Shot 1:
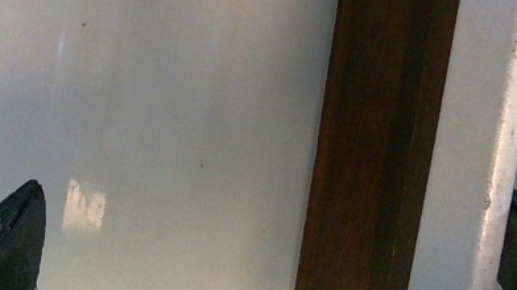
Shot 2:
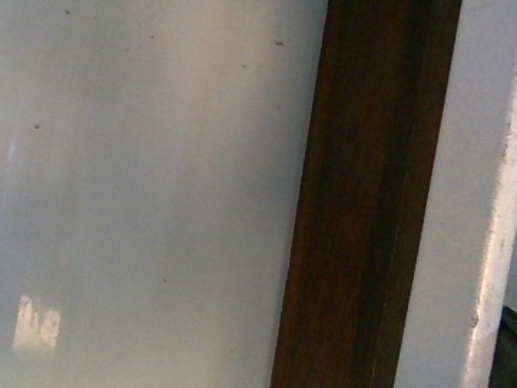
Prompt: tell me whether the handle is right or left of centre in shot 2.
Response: right

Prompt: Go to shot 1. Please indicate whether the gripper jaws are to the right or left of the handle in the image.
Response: left

